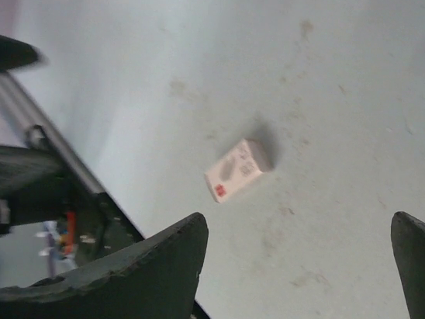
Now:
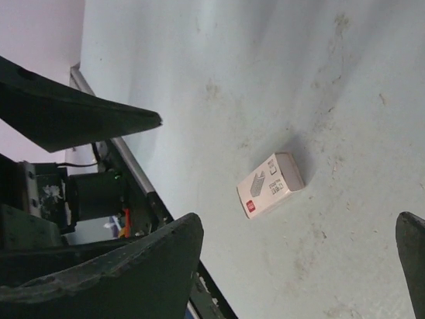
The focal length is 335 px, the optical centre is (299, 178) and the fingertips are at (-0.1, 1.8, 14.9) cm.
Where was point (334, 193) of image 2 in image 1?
[300, 173]
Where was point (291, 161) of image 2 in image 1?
[260, 147]
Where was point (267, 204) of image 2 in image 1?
[236, 187]
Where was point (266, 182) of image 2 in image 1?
[236, 166]
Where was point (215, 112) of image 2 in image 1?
[181, 107]
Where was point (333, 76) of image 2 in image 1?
[299, 72]
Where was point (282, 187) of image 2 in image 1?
[253, 169]
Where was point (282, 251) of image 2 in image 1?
[250, 231]
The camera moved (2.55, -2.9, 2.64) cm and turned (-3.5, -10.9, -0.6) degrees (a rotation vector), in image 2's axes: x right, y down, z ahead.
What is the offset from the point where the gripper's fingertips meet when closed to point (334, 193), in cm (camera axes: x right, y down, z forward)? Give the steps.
Match in image 1: (300, 173)
Lens distortion: small
Without the rotation = (300, 173) rotated by (3.5, 10.9, 0.6) degrees = (365, 152)
Parallax in y = 152 - 193 = -41 px
Pixels from centre = 152 - 178 = -26 px
Depth = (focal length · move down - pixels from centre · move ahead) / parallax = (335 · (-2.9) - (-26) · 2.64) / (-41) = (-971.5 - (-68.64)) / (-41) = -902.86 / (-41) = 22.0 cm
Right of the camera = (x - centre x) · depth / focal length = (334 - 299) · 22.0 / 335 = 2.3 cm
Down from the camera = (y - centre y) · depth / focal length = (193 - 178) · 22.0 / 335 = 1.0 cm
From the fingertips = (right, down, depth) - fingertips = (2.3, 1.0, 22.0) - (-0.1, 1.8, 14.9) = (2.4, -0.8, 7.1) cm
Between the fingers? no
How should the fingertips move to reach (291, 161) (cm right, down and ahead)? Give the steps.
Match in image 1: (260, 147)
Lens distortion: small
Without the rotation = (260, 147) rotated by (3.5, 10.9, 0.6) degrees = (324, 126)
Parallax in y = 126 - 161 = -35 px
Pixels from centre = 126 - 178 = -52 px
Depth = (focal length · move down - pixels from centre · move ahead) / parallax = (335 · (-2.9) - (-52) · 2.64) / (-35) = (-971.5 - (-137.28)) / (-35) = -834.22 / (-35) = 23.8 cm
Right of the camera = (x - centre x) · depth / focal length = (291 - 299) · 23.8 / 335 = -0.6 cm
Down from the camera = (y - centre y) · depth / focal length = (161 - 178) · 23.8 / 335 = -1.2 cm
From the fingertips = (right, down, depth) - fingertips = (-0.6, -1.2, 23.8) - (-0.1, 1.8, 14.9) = (-0.5, -3.0, 8.9) cm
Between the fingers? no
